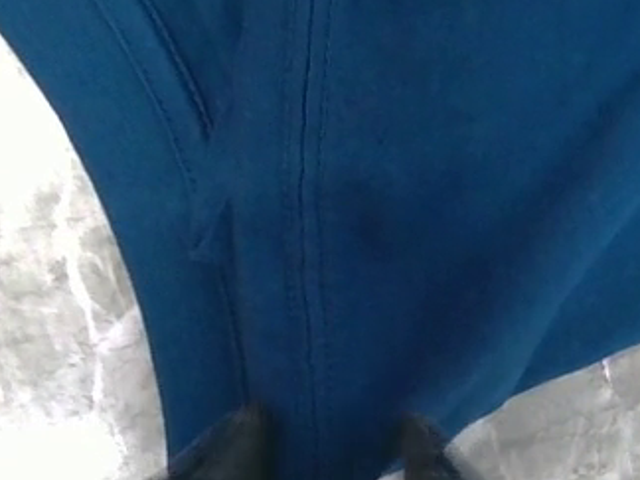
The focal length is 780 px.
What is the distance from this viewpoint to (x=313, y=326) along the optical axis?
0.535 ft

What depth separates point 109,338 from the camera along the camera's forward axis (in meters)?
0.167

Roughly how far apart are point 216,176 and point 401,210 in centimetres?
3.9

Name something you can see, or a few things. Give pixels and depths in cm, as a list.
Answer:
- t-shirt (524, 155): 16.7 cm

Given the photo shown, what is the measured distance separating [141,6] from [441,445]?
9.9 centimetres

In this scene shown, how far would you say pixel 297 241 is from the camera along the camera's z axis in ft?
0.527

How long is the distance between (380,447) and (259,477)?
35mm

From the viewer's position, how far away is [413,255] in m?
0.167

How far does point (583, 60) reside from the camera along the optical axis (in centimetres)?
16.5

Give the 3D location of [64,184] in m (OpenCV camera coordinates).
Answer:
(-0.051, -0.011, 0.161)

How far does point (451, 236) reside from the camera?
168 mm

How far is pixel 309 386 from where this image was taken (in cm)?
16.3

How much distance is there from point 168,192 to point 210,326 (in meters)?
0.029

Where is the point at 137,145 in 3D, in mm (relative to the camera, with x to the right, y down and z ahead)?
(-36, -18, 159)

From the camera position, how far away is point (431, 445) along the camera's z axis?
0.119 m
